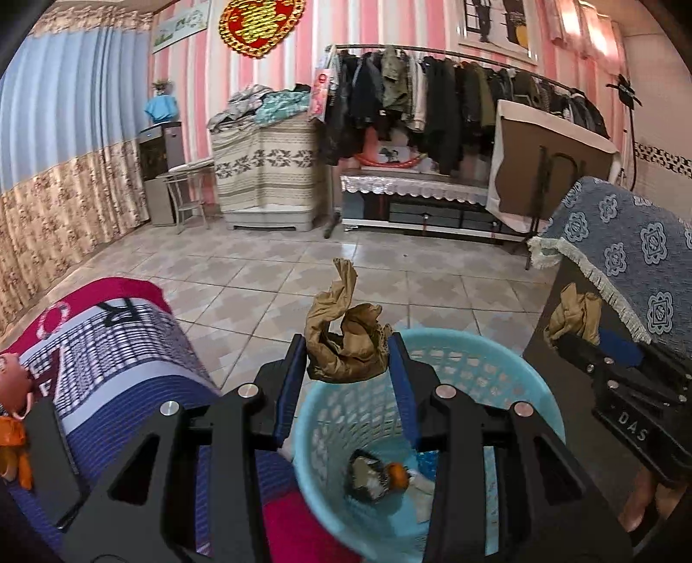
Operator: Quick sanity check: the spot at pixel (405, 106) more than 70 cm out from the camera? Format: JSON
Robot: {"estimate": true}
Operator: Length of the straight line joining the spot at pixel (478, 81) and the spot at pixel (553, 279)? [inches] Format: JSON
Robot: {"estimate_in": 52.6}
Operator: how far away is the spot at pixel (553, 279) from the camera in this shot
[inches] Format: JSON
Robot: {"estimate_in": 52.6}
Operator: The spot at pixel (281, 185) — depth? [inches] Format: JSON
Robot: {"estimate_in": 67.8}
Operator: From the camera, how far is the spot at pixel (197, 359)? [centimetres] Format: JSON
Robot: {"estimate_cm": 34.7}
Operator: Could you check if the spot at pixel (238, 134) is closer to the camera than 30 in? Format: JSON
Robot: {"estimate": false}
